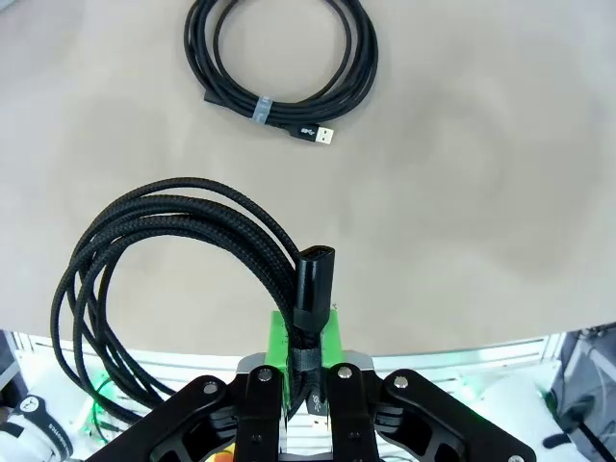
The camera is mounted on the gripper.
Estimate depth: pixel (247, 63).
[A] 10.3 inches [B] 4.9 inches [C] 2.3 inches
A
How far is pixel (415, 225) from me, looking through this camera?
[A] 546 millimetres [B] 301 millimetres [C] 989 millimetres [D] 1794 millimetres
B
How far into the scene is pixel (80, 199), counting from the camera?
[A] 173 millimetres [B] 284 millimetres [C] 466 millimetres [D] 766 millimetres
B
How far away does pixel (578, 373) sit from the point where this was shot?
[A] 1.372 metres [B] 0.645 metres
A
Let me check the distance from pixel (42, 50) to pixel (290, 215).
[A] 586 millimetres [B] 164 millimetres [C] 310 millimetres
C
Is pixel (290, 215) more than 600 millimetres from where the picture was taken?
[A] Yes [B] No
B
